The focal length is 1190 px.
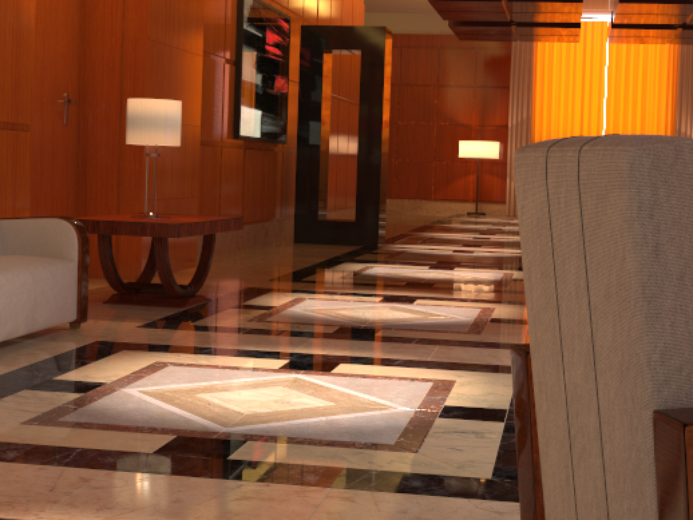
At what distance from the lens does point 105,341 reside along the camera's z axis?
231 inches

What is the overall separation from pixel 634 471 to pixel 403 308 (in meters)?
5.89

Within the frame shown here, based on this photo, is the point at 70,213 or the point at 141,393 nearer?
the point at 141,393

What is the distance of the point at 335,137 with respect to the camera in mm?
16581

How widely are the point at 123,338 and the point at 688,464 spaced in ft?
15.3

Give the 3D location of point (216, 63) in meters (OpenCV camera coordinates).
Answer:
(-1.20, -1.82, 10.90)

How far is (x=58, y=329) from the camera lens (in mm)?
6231

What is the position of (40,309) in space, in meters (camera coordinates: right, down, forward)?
(-1.45, 0.23, 5.70)

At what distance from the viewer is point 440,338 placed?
6.33m

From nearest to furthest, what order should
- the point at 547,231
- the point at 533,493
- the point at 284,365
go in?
the point at 547,231, the point at 533,493, the point at 284,365

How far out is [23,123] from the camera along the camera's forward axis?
7161 millimetres

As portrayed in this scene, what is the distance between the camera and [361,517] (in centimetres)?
308

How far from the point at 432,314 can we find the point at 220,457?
3.84m

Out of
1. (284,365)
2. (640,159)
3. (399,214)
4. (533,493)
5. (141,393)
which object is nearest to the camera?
(640,159)

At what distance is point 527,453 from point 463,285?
709 cm

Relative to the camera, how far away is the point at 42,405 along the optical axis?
14.2 ft

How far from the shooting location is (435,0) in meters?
16.5

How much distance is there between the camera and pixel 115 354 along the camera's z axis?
18.0 feet

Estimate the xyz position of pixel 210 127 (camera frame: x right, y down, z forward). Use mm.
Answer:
(-1242, -1215, 10854)

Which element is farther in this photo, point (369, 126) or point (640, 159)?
point (369, 126)

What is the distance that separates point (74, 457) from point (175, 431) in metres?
0.46

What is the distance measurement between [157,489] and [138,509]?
0.63 ft

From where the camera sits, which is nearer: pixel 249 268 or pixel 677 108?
pixel 249 268
